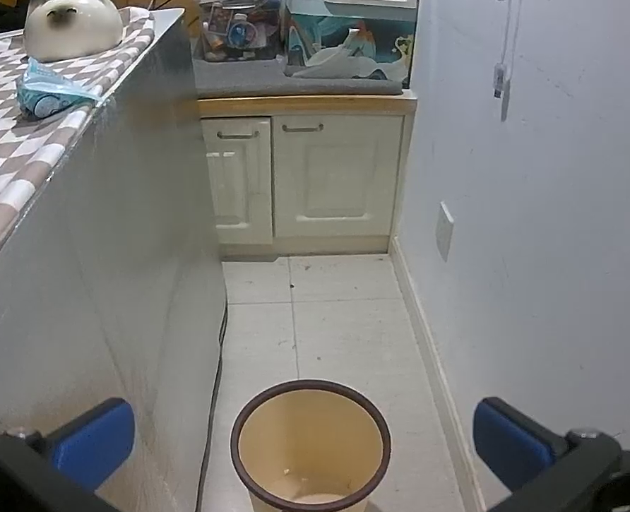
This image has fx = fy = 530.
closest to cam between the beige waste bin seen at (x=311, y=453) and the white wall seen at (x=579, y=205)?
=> the white wall
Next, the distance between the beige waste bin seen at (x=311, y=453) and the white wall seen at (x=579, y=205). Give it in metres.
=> 0.645 metres
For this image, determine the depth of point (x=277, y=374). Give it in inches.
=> 47.7 inches
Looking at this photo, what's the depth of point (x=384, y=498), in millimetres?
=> 957 millimetres
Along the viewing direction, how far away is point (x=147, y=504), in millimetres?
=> 614 millimetres
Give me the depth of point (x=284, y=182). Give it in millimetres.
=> 1416 millimetres
